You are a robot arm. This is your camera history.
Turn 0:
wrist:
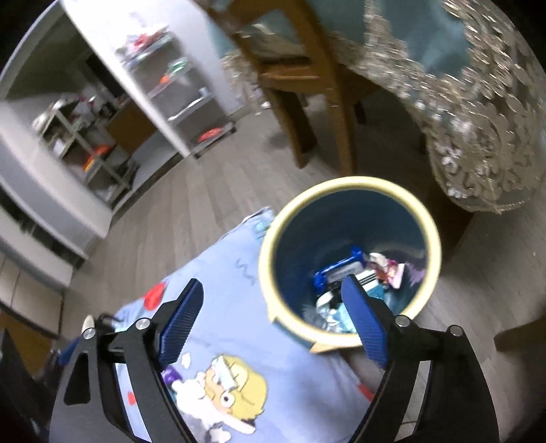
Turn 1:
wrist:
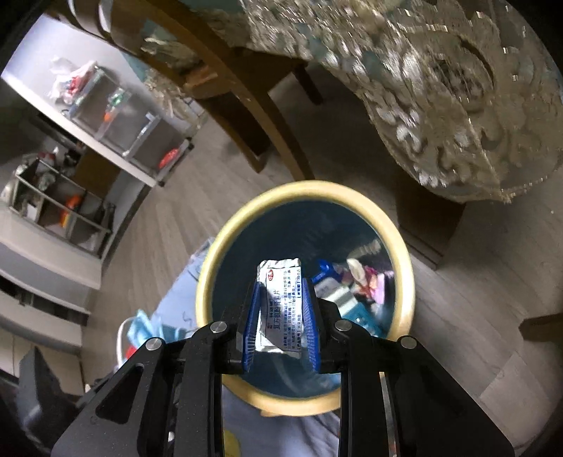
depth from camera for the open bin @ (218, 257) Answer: 291mm
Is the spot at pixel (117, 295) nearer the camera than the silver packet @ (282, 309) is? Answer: no
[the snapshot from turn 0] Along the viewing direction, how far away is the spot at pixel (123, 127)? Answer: 2334mm
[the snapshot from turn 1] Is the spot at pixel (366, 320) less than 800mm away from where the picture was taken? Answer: yes
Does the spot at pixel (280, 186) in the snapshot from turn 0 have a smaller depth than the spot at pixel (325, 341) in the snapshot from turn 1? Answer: no
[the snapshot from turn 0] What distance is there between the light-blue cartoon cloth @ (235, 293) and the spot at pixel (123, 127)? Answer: 3402mm
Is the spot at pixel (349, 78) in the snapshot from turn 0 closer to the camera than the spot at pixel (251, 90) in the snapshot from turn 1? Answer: no
